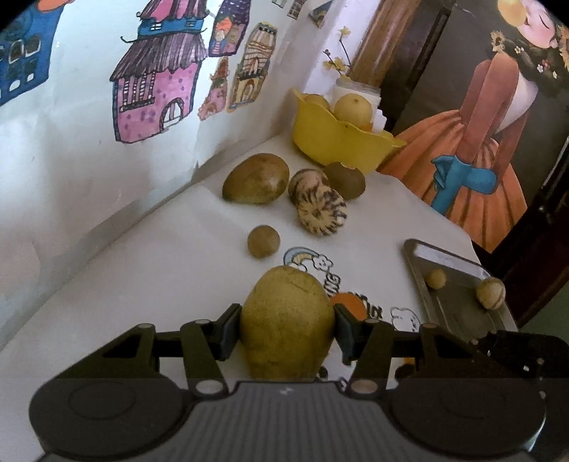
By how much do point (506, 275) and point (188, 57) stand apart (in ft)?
3.848

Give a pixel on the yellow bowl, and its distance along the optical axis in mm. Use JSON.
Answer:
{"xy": [338, 142], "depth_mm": 369}

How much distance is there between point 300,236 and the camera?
0.262m

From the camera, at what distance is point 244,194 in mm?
248

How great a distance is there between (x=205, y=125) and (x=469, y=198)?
842 mm

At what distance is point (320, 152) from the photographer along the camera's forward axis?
39.6 centimetres

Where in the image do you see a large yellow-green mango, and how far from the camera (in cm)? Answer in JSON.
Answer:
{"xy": [286, 325], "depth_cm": 11.4}

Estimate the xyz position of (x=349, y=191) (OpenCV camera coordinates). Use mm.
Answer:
(86, -74, 346)

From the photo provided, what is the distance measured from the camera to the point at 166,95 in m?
0.139

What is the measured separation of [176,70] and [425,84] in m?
0.724

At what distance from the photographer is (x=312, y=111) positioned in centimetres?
36.2

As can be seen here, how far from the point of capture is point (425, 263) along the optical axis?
319 millimetres

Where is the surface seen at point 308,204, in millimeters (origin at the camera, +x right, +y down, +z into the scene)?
(21, -40, 253)

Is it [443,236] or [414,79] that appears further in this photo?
[414,79]

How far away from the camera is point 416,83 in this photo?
22.59 inches

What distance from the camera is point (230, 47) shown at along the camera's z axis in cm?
16.7

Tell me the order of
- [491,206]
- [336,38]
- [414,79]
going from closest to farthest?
1. [336,38]
2. [414,79]
3. [491,206]

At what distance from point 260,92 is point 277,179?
0.129 meters

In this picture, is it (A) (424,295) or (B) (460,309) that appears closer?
(A) (424,295)
